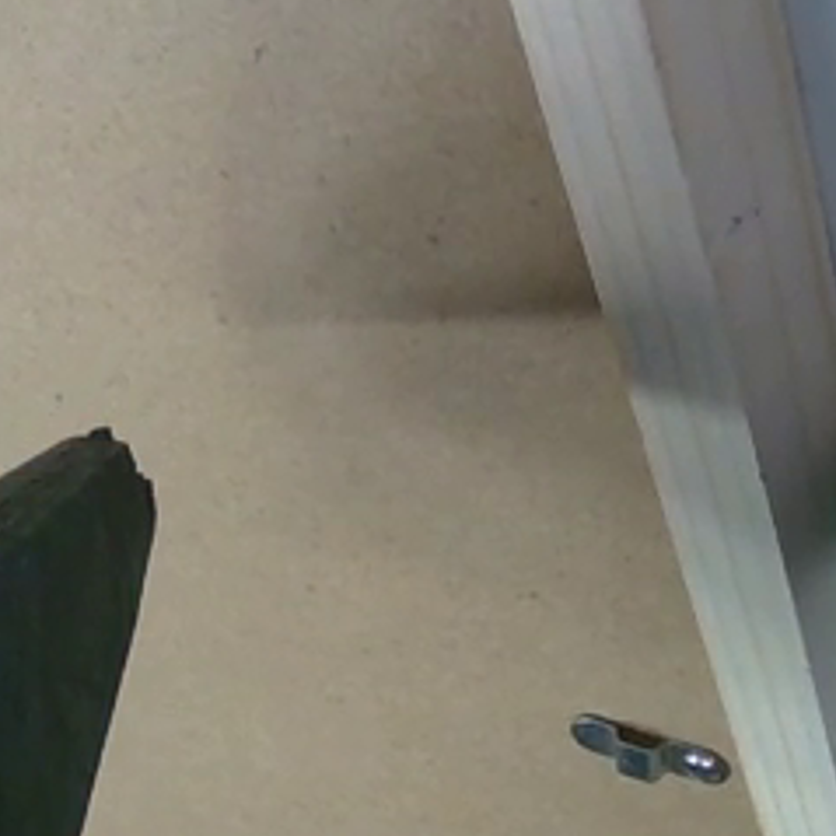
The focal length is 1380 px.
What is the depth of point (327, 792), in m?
0.249
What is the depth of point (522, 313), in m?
0.156
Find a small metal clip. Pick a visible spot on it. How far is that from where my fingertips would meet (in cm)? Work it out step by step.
Where the fingertips would meet: at (502, 462), depth ~ 14.9 cm
Small metal clip: at (638, 753), depth ~ 19.5 cm
Forward = object depth - fingertip depth = 19.5 - 14.9 = 4.6 cm
Right of the fingertips ~ 1.7 cm
Down from the fingertips ~ 4.8 cm
Total distance = sqrt(forward**2 + right**2 + down**2) = sqrt(4.6**2 + 1.7**2 + 4.8**2) = 6.9 cm
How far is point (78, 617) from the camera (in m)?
0.124
